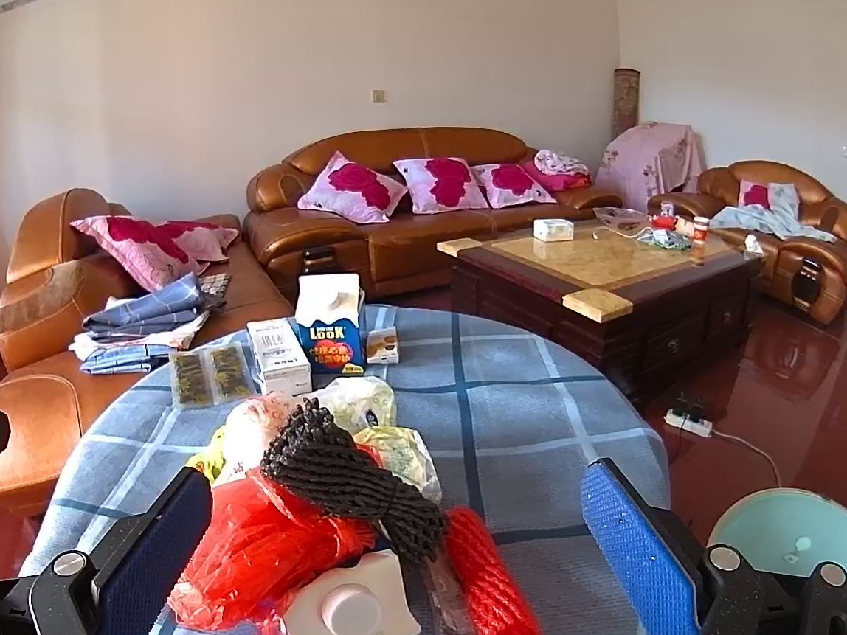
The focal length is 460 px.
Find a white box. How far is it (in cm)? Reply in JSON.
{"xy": [279, 357], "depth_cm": 49.3}
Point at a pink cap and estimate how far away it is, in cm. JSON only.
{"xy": [353, 614], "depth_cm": 19.7}
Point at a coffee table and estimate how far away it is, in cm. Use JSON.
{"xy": [605, 267], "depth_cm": 131.7}
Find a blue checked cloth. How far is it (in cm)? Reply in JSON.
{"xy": [545, 392], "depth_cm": 44.5}
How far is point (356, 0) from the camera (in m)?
2.425
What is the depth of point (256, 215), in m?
2.405
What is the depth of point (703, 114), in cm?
281.4
